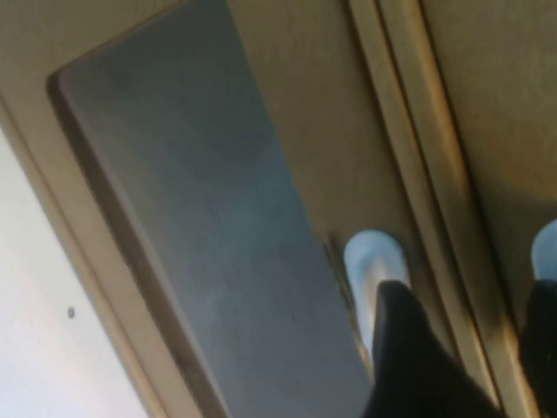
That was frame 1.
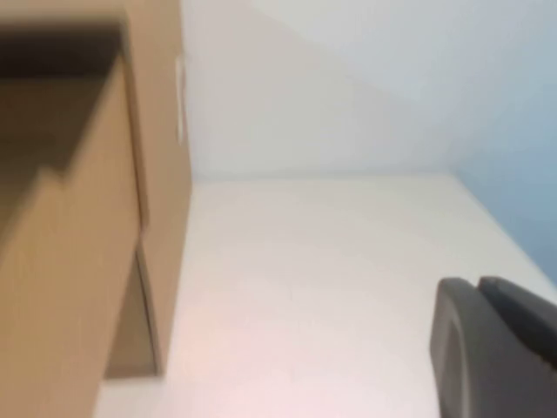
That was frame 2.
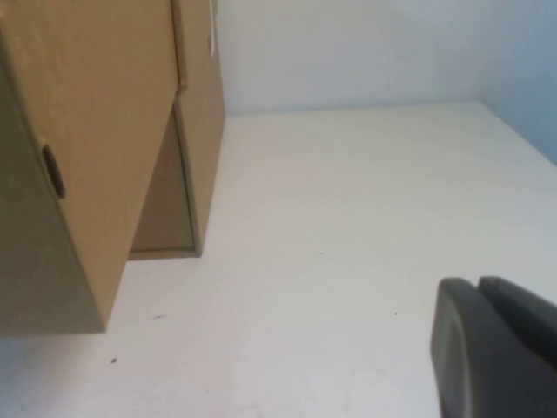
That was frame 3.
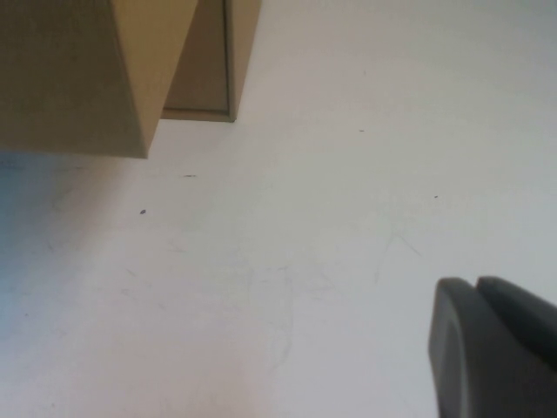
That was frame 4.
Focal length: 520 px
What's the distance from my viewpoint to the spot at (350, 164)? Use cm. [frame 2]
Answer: 73.2
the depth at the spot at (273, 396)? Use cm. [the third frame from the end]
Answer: 39.3
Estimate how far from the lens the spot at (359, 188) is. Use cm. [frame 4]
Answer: 34.9
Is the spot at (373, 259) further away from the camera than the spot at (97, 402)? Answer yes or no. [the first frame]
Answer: no
